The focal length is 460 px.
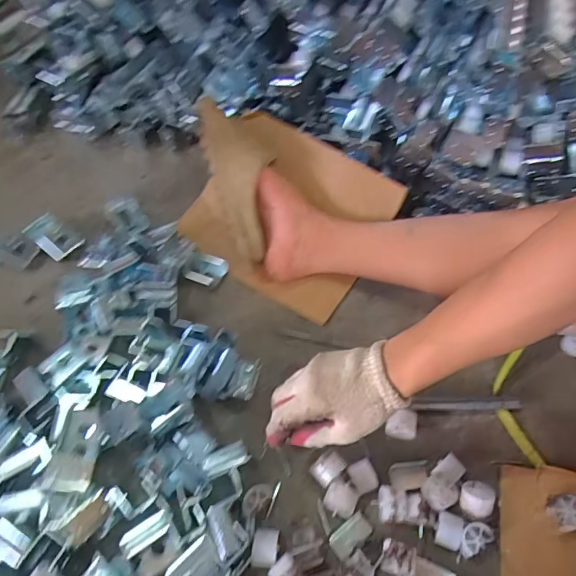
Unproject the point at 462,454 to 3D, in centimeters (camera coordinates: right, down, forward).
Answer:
(21.1, 20.1, 55.3)

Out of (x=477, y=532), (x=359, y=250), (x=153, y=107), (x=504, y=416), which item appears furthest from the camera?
(x=153, y=107)

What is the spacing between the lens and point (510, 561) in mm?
493

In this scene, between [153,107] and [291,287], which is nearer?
[291,287]

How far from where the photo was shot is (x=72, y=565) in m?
0.479

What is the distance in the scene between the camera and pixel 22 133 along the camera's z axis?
0.887m

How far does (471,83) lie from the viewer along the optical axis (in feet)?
1.990

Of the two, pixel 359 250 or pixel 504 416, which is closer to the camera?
pixel 504 416

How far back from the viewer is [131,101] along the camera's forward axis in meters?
0.864

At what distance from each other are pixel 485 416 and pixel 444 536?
158 mm

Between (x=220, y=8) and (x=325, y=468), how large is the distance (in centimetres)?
74.4

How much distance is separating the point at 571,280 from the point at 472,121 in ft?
1.131

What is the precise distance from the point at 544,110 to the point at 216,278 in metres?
0.536

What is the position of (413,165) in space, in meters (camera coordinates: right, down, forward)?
(0.189, -0.185, 0.682)

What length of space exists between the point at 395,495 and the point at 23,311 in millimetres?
582

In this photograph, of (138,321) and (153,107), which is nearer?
(138,321)

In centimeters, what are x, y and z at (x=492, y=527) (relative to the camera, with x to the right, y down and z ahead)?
(22.7, 26.6, 50.8)

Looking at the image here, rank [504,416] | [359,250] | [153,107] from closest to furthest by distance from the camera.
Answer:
[504,416] → [359,250] → [153,107]

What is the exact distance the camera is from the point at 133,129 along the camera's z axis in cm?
86.9

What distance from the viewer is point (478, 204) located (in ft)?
2.231

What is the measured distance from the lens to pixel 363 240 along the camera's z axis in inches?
25.45

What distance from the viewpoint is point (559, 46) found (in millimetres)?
554

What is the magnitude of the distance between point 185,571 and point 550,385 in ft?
1.616
